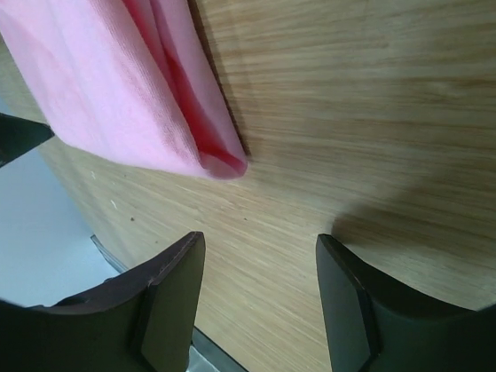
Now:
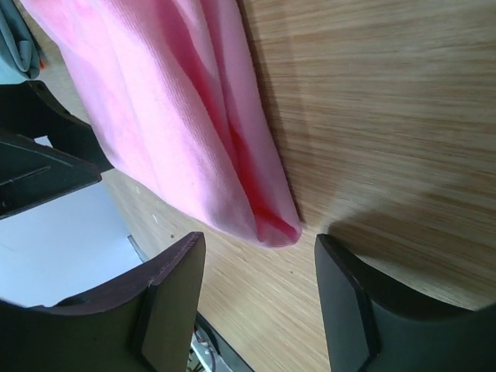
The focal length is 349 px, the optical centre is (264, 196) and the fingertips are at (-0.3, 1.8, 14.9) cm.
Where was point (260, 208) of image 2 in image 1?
[204, 141]
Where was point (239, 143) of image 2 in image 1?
[175, 69]
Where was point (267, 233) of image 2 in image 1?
[211, 162]
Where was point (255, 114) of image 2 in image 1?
[188, 36]
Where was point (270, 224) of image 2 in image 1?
[214, 156]
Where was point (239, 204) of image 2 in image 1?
[178, 127]
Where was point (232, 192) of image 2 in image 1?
[170, 113]
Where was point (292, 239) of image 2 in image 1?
[238, 171]
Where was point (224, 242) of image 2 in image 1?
[181, 208]
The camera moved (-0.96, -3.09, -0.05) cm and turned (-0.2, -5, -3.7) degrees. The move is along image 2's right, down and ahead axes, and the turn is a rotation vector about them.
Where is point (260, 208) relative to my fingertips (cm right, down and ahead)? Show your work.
Same point in image 1: (204, 141)
Lens distortion: small
Without the rotation = (204, 141) rotated by (0.2, 5, 3.7) degrees = (239, 138)
Parallax in y = 138 - 208 = -70 px
Pixels from centre = 138 - 196 = -58 px
Depth = (focal length · move down - pixels from centre · move ahead) / parallax = (349 · (-3.09) - (-58) · (-0.05)) / (-70) = (-1078.41 - 2.9) / (-70) = -1081.31 / (-70) = 15.4 cm
Right of the camera = (x - centre x) · depth / focal length = (260 - 264) · 15.4 / 349 = -0.2 cm
Down from the camera = (y - centre y) · depth / focal length = (208 - 196) · 15.4 / 349 = 0.5 cm
Offset = (right, down, depth) - fingertips = (-0.2, 0.5, 15.4) - (-0.3, 1.8, 14.9) = (0.1, -1.3, 0.5) cm
Between the fingers? maybe
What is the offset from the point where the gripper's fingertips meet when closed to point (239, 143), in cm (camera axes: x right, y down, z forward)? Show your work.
Same point in image 1: (175, 69)
Lens distortion: small
Without the rotation = (175, 69) rotated by (0.2, 5, 3.7) degrees = (215, 65)
Parallax in y = 65 - 143 = -78 px
Pixels from centre = 65 - 196 = -131 px
Depth = (focal length · move down - pixels from centre · move ahead) / parallax = (349 · (-3.09) - (-131) · (-0.05)) / (-78) = (-1078.41 - 6.55) / (-78) = -1084.96 / (-78) = 13.9 cm
Right of the camera = (x - centre x) · depth / focal length = (239 - 264) · 13.9 / 349 = -1.0 cm
Down from the camera = (y - centre y) · depth / focal length = (143 - 196) · 13.9 / 349 = -2.1 cm
Offset = (right, down, depth) - fingertips = (-1.0, -2.1, 13.9) - (-0.3, 1.8, 14.9) = (-0.7, -3.9, -1.0) cm
Between the fingers? no
